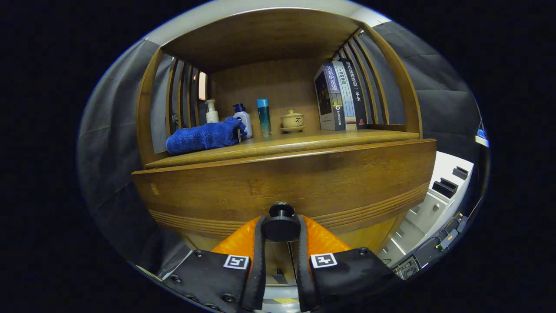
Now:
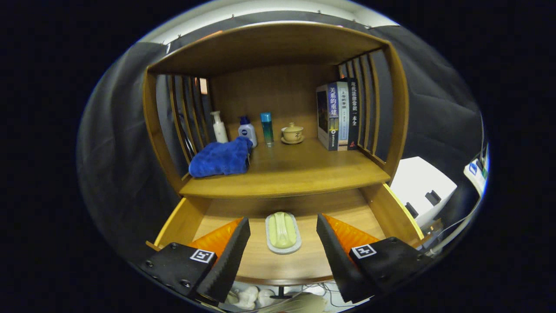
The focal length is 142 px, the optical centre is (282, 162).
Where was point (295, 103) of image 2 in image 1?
[294, 93]
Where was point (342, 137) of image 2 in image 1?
[349, 113]
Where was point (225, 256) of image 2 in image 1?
on the gripper
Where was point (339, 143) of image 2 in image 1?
[347, 121]
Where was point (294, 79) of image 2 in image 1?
[291, 71]
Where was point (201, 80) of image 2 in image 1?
[201, 72]
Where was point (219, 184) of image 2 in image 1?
[194, 154]
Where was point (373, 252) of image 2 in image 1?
on the gripper
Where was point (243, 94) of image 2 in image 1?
[241, 86]
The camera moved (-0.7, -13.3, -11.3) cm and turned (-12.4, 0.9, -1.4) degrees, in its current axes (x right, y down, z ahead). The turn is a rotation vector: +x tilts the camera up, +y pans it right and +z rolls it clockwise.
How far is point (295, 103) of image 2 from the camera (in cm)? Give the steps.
Match in image 1: (294, 93)
Lens distortion: too large to triangulate
Estimated depth ≈ 53.5 cm
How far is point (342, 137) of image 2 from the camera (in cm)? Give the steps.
Match in image 1: (349, 113)
Lens distortion: too large to triangulate
Estimated depth ≈ 42.6 cm
